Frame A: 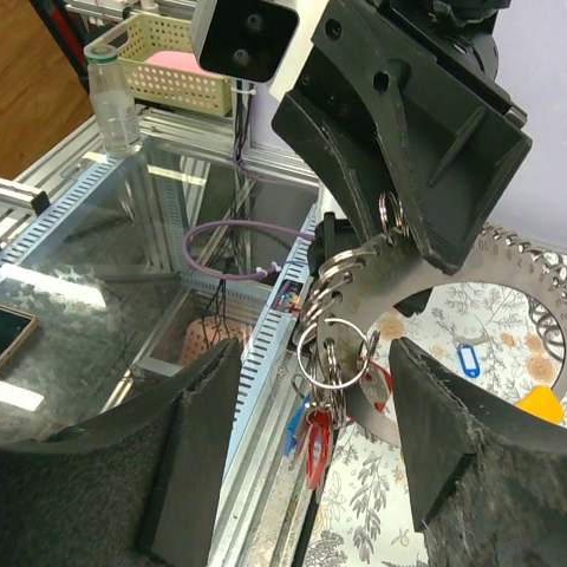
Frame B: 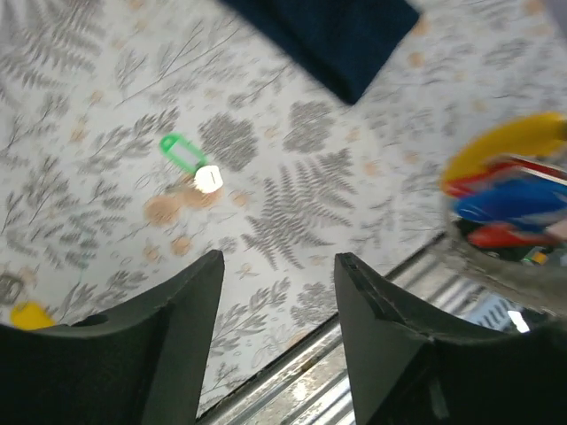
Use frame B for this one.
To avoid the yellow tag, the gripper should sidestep right.
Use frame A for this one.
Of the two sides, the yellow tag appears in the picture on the right.
